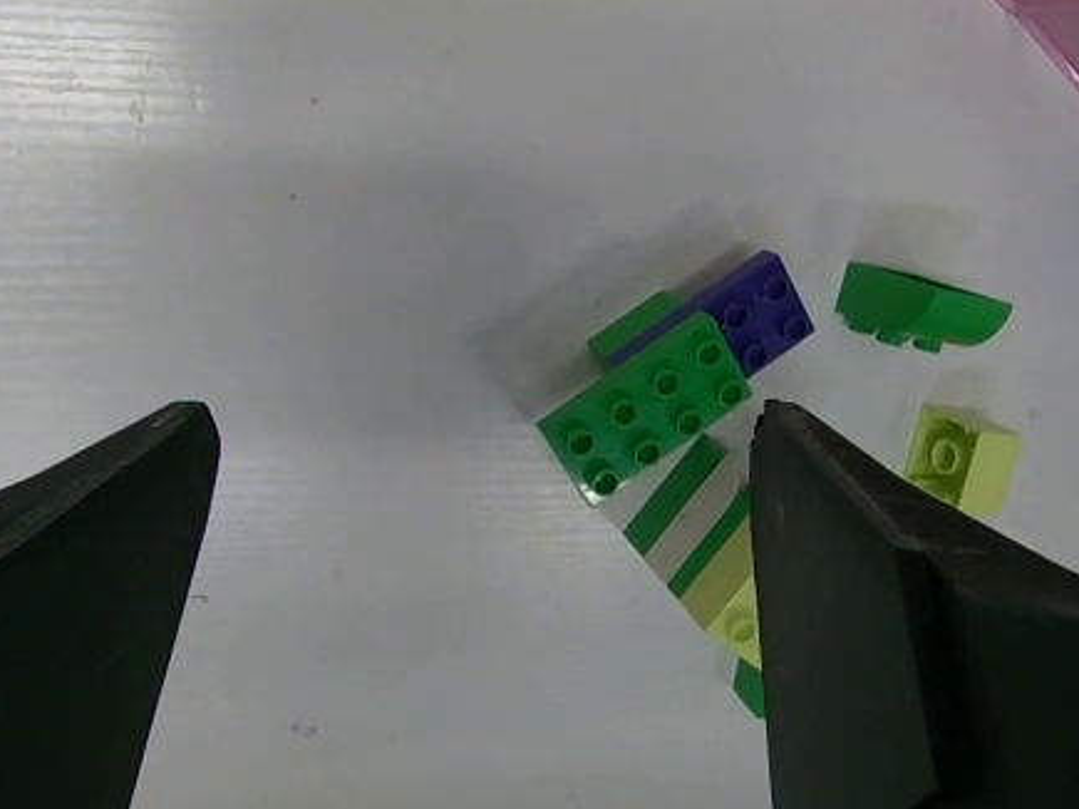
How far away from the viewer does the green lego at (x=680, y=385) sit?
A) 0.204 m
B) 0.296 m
B

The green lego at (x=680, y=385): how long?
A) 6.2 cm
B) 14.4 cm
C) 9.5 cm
A

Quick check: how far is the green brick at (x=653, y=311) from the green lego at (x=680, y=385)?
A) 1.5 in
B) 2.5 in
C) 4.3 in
A

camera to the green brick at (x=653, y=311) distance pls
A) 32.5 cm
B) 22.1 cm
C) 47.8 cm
A

